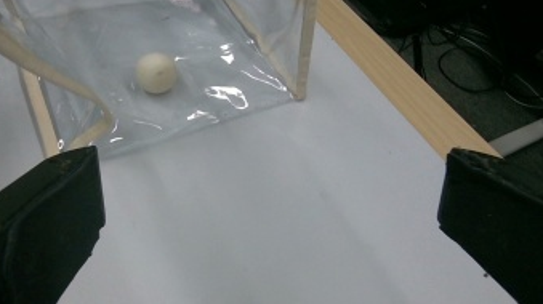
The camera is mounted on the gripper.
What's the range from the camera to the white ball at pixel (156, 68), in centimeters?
32.4 centimetres
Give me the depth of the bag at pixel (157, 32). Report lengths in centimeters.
39.6 centimetres
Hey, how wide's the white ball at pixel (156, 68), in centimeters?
3.7 centimetres
